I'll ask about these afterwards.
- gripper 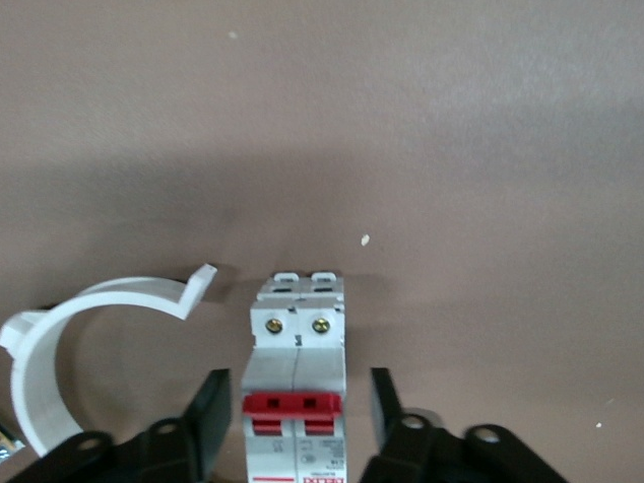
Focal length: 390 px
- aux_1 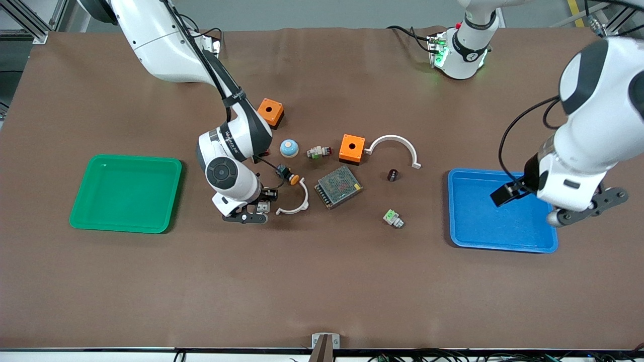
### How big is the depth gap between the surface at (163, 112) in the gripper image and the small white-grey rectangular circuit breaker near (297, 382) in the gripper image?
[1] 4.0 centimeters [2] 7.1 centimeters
[1]

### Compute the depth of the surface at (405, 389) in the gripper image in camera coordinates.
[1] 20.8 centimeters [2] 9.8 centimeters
[1]

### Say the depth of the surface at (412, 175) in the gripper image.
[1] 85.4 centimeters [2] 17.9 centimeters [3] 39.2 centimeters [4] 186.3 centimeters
[2]

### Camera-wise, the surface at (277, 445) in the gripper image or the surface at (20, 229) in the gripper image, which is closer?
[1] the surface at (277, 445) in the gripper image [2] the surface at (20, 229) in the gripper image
[1]

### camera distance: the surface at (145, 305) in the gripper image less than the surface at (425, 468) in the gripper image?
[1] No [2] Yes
[1]

